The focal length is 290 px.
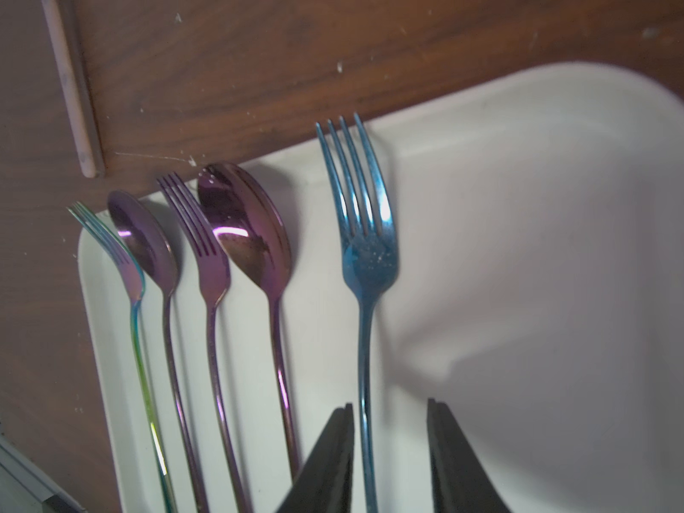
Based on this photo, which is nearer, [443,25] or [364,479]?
[443,25]

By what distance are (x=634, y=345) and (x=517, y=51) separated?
0.279ft

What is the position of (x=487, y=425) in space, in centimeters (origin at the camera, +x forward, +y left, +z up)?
(9.3, -5.1, -5.5)

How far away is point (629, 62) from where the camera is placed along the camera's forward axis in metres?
0.065

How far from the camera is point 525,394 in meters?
0.086

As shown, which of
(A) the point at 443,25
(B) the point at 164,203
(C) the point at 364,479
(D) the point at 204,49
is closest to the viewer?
(A) the point at 443,25

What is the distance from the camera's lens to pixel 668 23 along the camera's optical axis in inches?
2.37

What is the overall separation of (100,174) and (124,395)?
144 millimetres

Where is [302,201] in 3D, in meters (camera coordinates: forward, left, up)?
(0.125, 0.015, 0.022)

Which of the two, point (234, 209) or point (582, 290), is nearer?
point (582, 290)

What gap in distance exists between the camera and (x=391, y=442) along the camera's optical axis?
0.114 meters

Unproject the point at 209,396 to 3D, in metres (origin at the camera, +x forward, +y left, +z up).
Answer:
(0.178, 0.075, -0.076)

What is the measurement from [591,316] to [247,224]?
4.76 inches

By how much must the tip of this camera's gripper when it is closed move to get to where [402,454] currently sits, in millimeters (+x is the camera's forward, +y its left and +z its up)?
(19, -11, -23)

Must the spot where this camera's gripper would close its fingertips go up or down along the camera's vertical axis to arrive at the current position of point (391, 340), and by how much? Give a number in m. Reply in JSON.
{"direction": "up", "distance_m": 0.021}

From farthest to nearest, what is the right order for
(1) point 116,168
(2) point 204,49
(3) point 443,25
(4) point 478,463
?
(1) point 116,168 → (2) point 204,49 → (3) point 443,25 → (4) point 478,463

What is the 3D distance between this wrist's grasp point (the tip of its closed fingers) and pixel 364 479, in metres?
0.035

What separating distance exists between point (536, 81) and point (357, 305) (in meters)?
0.089

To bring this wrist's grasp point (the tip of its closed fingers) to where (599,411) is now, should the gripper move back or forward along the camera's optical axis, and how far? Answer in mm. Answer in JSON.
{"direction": "back", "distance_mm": 19}

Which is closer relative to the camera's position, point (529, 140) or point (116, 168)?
point (529, 140)

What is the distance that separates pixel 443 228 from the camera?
0.094 metres

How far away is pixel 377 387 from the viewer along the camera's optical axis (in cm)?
11.5

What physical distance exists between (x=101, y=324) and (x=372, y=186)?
8.65 inches

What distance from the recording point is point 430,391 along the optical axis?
10.3cm

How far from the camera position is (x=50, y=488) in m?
0.375

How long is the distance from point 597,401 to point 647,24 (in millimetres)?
95

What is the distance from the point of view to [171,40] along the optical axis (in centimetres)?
16.0
